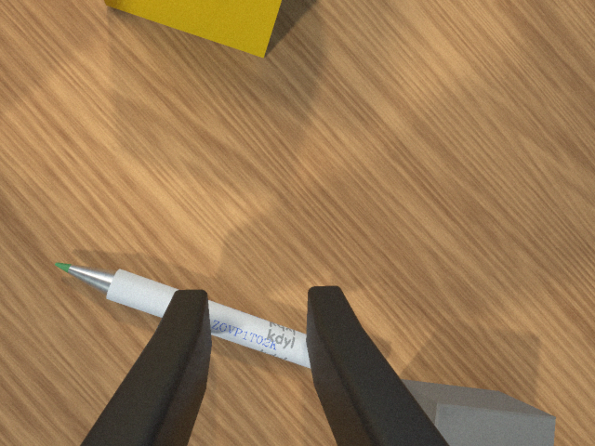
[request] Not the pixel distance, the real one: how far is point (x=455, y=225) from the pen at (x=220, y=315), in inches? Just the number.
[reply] 3.4
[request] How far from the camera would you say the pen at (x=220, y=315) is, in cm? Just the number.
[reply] 11.8
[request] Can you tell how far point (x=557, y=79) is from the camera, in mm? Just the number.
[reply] 163
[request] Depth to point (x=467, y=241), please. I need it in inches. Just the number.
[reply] 5.9
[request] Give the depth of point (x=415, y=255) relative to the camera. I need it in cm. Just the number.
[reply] 14.4
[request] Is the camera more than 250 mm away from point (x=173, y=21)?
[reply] No
